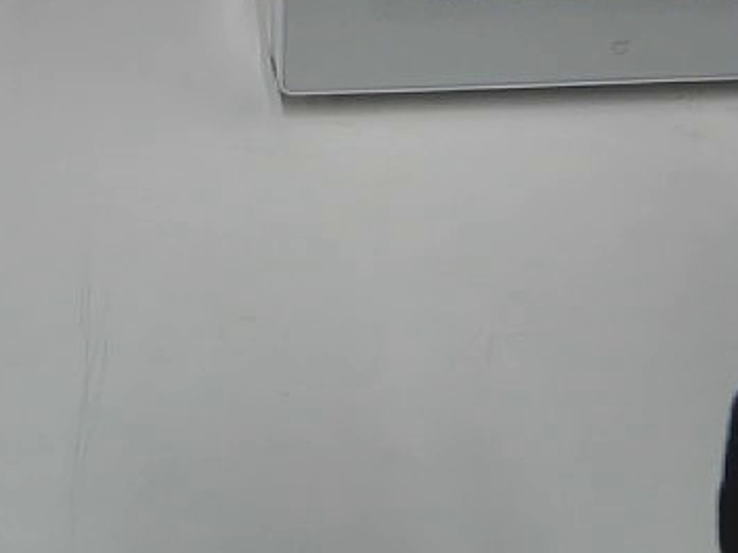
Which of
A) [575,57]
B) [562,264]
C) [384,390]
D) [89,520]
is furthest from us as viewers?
[575,57]

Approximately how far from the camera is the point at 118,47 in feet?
1.85

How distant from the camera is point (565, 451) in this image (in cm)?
41.9

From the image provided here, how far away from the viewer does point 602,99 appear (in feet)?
1.83

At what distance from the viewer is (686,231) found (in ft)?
1.64

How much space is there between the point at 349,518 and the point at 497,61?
25.3cm

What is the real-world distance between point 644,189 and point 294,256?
0.585 feet

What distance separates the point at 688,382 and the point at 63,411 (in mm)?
258

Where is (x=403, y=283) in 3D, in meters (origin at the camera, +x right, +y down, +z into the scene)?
(0.016, 0.003, 0.468)

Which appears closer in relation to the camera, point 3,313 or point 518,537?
point 518,537

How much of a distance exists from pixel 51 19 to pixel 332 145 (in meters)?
0.19

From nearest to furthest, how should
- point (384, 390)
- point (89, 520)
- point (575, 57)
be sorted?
point (89, 520)
point (384, 390)
point (575, 57)

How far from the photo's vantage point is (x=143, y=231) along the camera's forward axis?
47.7 cm

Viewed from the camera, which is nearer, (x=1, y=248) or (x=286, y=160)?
(x=1, y=248)

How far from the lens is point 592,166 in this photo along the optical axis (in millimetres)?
525

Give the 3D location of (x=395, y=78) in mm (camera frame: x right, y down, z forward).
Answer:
(13, -101, 524)

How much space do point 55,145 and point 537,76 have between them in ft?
0.82

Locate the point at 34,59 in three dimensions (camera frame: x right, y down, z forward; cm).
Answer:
(-18.1, -11.8, 55.0)

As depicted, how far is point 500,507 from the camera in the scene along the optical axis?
1.319 ft

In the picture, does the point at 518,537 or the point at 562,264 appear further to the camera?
the point at 562,264

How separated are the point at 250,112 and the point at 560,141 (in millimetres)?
161

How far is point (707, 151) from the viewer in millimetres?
538

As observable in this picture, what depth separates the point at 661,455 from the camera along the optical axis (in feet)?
1.38
